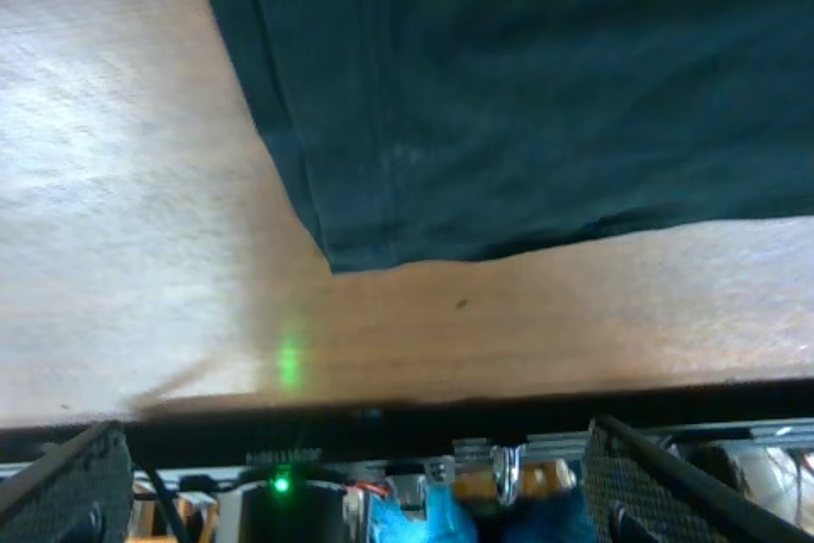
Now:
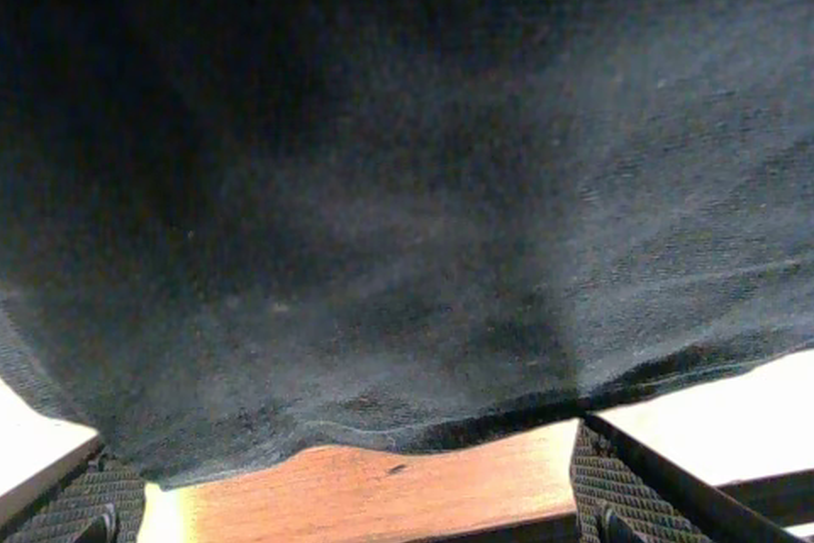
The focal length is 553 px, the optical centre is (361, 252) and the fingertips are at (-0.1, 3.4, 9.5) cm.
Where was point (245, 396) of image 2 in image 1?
[388, 213]
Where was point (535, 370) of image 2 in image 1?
[539, 214]
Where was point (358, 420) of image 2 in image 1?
[444, 238]
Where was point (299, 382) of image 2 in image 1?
[417, 210]
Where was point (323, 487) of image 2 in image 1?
[414, 308]
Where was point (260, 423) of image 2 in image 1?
[392, 233]
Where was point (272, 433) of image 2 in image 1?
[396, 241]
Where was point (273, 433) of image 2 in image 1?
[397, 242]
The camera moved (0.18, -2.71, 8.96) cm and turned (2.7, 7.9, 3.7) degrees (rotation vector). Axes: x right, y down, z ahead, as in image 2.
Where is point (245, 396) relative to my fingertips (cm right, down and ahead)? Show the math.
Match in image 1: (388, 213)
Lens distortion: small
With the camera's turn undone = (388, 213) rotated by (-2.7, -7.9, -3.7) degrees = (310, 240)
Disparity in y = 240 − 396 = -156 px
Pixels from centre = 240 − 252 = -12 px
Depth = (focal length × move down − pixels from centre × move ahead) ÷ disparity = (553 × (-2.71) − (-12) × 8.96) ÷ (-156) = (-1498.63 − (-107.52)) ÷ (-156) = -1391.11 ÷ (-156) = 8.9 cm
Right of the camera = (x − centre x) × depth ÷ focal length = (245 − 361) × 8.9 ÷ 553 = -1.9 cm
Down from the camera = (y − centre y) × depth ÷ focal length = (396 − 252) × 8.9 ÷ 553 = 2.3 cm
From the fingertips = (right, down, depth) − fingertips = (-1.9, 2.3, 8.9) − (-0.1, 3.4, 9.5) = (-1.8, -1.1, -0.6) cm
Between the fingers? maybe
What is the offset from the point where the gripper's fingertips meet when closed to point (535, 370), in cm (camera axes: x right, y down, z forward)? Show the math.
Match in image 1: (539, 214)
Lens distortion: small
With the camera's turn undone = (539, 214) rotated by (-2.7, -7.9, -3.7) degrees = (456, 232)
Disparity in y = 232 − 370 = -138 px
Pixels from centre = 232 − 252 = -20 px
Depth = (focal length × move down − pixels from centre × move ahead) ÷ disparity = (553 × (-2.71) − (-20) × 8.96) ÷ (-138) = (-1498.63 − (-179.2)) ÷ (-138) = -1319.43 ÷ (-138) = 9.6 cm
Right of the camera = (x − centre x) × depth ÷ focal length = (535 − 361) × 9.6 ÷ 553 = 3.0 cm
Down from the camera = (y − centre y) × depth ÷ focal length = (370 − 252) × 9.6 ÷ 553 = 2.0 cm
From the fingertips = (right, down, depth) − fingertips = (3.0, 2.0, 9.6) − (-0.1, 3.4, 9.5) = (3.1, -1.4, 0.1) cm
Between the fingers? maybe
